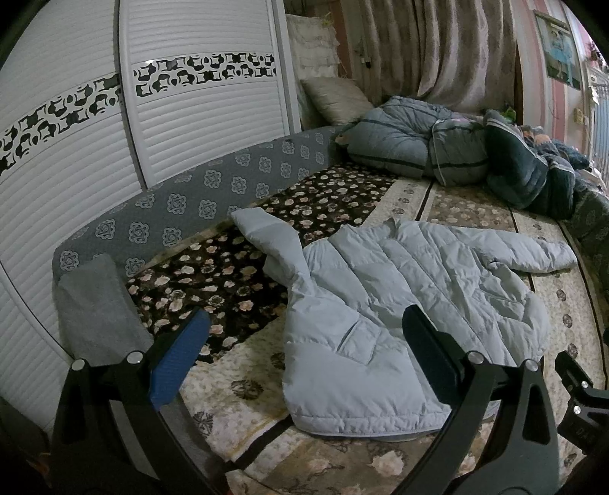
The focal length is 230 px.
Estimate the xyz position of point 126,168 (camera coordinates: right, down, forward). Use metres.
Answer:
(-0.784, -0.334, 0.786)

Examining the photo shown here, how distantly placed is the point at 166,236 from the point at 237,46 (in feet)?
3.66

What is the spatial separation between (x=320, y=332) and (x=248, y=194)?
798mm

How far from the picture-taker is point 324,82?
1.59 metres

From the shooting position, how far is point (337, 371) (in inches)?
10.55

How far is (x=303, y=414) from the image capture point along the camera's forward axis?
223mm

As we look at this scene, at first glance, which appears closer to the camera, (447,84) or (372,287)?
(372,287)

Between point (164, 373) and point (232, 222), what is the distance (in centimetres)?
89.0

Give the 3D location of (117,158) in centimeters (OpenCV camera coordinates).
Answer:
(-81.1, -37.1, 73.2)

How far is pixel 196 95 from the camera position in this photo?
905 millimetres

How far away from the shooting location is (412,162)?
42.43 inches

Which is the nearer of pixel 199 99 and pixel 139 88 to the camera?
pixel 139 88

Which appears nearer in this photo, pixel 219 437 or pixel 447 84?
pixel 219 437

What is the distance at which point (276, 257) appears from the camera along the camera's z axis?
0.56 m

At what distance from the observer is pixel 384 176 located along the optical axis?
1.20m

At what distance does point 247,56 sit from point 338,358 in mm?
1496

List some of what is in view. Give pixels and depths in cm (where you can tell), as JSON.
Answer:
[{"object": "grey cloth", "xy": [91, 305]}, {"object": "grey patterned bed rail", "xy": [213, 190], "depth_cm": 88.8}]

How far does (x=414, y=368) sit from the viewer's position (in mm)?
297
